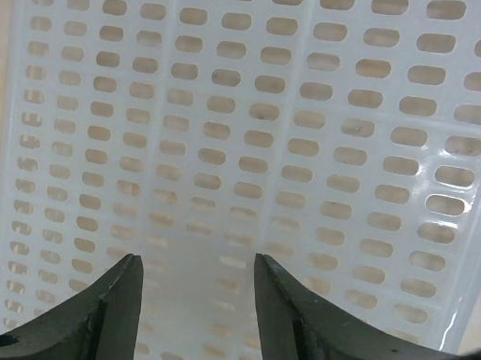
gripper axis vs the white basket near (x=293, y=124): inside 1 inch? Return a boolean. false
how much further does the gripper need to advance to be level with the white basket
Measure in inches. 4.2 inches
